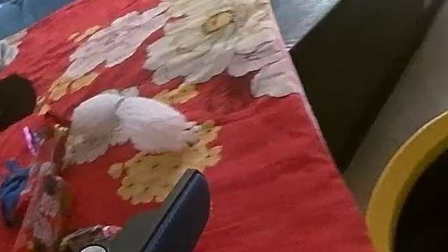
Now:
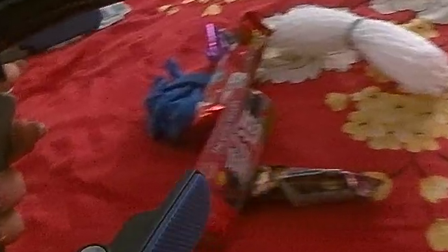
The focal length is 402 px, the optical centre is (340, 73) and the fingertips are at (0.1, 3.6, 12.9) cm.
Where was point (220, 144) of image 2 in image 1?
[28, 220]
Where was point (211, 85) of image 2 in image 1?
[30, 176]
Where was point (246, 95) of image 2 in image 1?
[46, 179]
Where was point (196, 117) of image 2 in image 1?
[18, 203]
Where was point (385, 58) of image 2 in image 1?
[128, 130]
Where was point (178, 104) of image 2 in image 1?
[11, 195]
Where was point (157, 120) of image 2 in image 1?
[2, 210]
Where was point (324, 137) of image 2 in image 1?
[103, 201]
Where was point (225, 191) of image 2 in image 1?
out of view
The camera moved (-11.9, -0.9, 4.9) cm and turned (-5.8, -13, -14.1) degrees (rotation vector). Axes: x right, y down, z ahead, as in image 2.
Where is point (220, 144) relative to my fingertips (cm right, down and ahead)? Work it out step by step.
In image 1: (28, 220)
Lens distortion: too large to triangulate
Depth by eye: about 21.1 cm
Right of the camera: about -6.6 cm
Down from the camera: about 3.9 cm
Offset = (right, down, depth) - fingertips = (-6.6, 3.9, 21.1) - (0.1, 3.6, 12.9) = (-6.7, 0.3, 8.2) cm
Between the fingers? no
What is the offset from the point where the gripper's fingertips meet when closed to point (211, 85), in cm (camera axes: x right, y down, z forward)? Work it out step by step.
In image 1: (30, 176)
Lens distortion: too large to triangulate
Depth by eye: about 26.2 cm
Right of the camera: about -8.7 cm
Down from the camera: about 0.8 cm
Offset = (right, down, depth) - fingertips = (-8.7, 0.8, 26.2) - (0.1, 3.6, 12.9) = (-8.8, -2.8, 13.3) cm
Between the fingers? no
